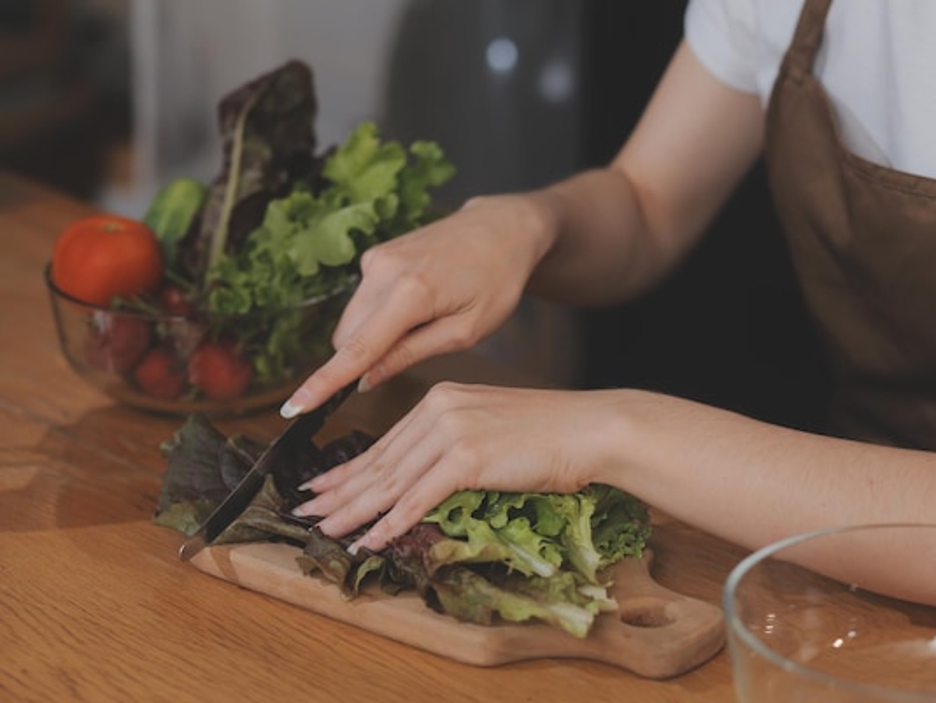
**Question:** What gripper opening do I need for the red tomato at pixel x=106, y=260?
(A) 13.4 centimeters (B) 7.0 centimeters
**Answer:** B

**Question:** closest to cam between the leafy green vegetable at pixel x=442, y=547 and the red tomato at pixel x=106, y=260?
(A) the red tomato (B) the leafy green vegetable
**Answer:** B

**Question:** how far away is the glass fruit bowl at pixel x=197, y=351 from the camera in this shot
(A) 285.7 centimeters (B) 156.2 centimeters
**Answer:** B

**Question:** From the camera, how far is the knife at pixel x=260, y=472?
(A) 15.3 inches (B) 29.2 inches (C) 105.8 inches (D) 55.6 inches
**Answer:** D

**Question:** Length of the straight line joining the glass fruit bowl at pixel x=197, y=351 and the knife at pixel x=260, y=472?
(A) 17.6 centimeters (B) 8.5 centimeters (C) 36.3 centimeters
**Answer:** A

